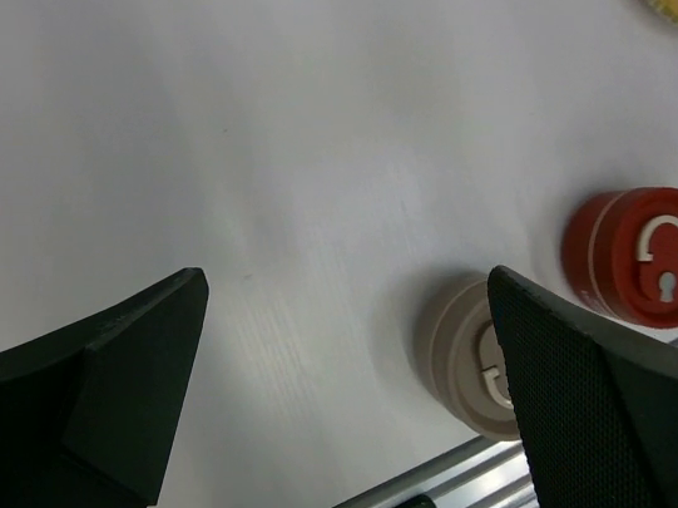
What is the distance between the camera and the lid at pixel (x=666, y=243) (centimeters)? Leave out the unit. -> 39.1
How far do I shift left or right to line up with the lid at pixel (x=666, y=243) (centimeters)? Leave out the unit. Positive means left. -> -26.1
